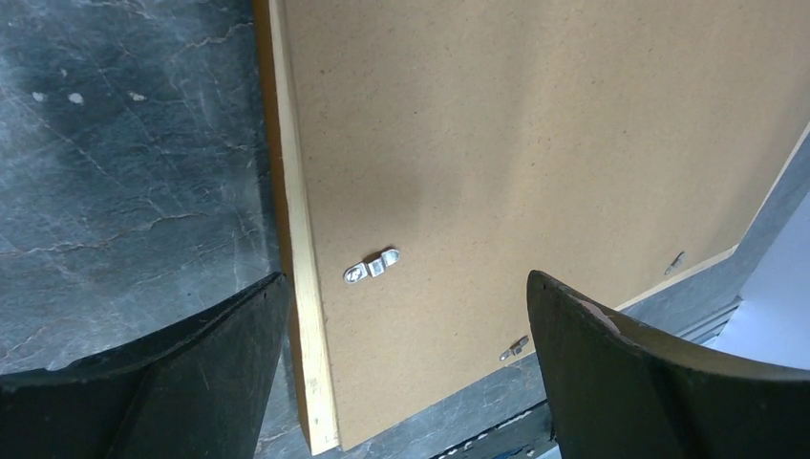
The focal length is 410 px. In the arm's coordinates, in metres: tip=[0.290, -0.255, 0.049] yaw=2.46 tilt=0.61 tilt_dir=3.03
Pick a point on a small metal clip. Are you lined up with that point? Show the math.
Small metal clip: pixel (373, 268)
Going straight down, the gripper lands at: (383, 258)
Gap right in the image: about -0.005 m
Gap up in the image: about -0.003 m
Image right, in the arm's axes = (cos(yaw), sin(yaw)) = (cos(2.46), sin(2.46)) = (-0.777, 0.630)
Image up, in the arm's axes = (-sin(yaw), cos(yaw)) = (-0.630, -0.777)
Move = gap right * image right + gap up * image up = -0.005 * (-0.777, 0.630) + (-0.003) * (-0.630, -0.777) = (0.006, -0.001) m
New position = tip + move = (0.290, -0.255) + (0.006, -0.001) = (0.296, -0.256) m
Distance to move = sqrt(0.006^2 + (-0.001)^2) = 0.006 m
Lined up (within 0.02 m)? 0.006 < 0.02, so yes
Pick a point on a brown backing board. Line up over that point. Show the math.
Brown backing board: pixel (558, 138)
Going straight down, the gripper lands at: (383, 258)
Gap right in the image: about 0.085 m
Gap up in the image: about 0.034 m
Image right, in the arm's axes = (cos(yaw), sin(yaw)) = (cos(2.46), sin(2.46)) = (-0.777, 0.630)
Image up, in the arm's axes = (-sin(yaw), cos(yaw)) = (-0.630, -0.777)
Move = gap right * image right + gap up * image up = 0.085 * (-0.777, 0.630) + 0.034 * (-0.630, -0.777) = (-0.087, 0.027) m
New position = tip + move = (0.290, -0.255) + (-0.087, 0.027) = (0.203, -0.228) m
Distance to move = sqrt((-0.087)^2 + 0.027^2) = 0.091 m
Already lined up (within 0.02 m)? 0.091 >= 0.02, so no
